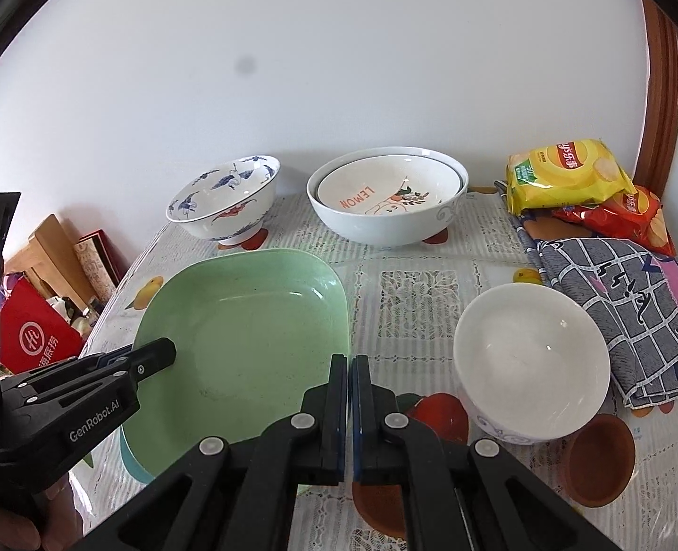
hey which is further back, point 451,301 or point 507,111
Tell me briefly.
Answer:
Comparing point 507,111 and point 451,301, the more distant object is point 507,111.
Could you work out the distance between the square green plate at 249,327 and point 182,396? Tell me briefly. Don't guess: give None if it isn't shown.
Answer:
The distance separating the square green plate at 249,327 and point 182,396 is roughly 0.068 meters.
